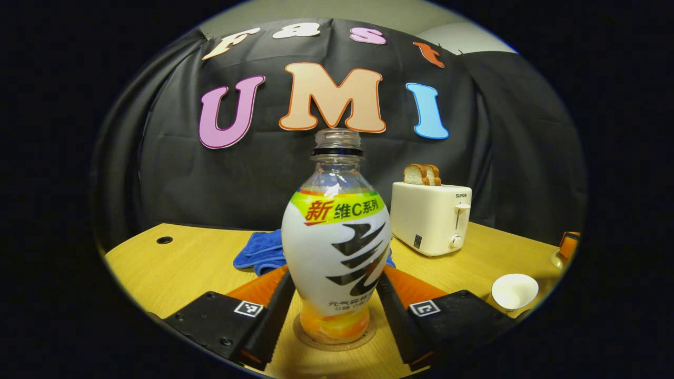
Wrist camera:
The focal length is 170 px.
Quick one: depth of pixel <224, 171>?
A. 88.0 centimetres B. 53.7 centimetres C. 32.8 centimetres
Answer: B.
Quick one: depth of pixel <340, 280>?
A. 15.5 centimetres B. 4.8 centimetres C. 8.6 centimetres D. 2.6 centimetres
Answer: C.
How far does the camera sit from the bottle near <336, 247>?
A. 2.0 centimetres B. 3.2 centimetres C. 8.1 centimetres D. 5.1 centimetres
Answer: C.
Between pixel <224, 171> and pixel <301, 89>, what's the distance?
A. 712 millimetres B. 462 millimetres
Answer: B.
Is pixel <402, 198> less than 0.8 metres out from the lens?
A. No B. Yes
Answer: B.
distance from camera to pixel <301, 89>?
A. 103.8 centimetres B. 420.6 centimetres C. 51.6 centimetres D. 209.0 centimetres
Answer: C.
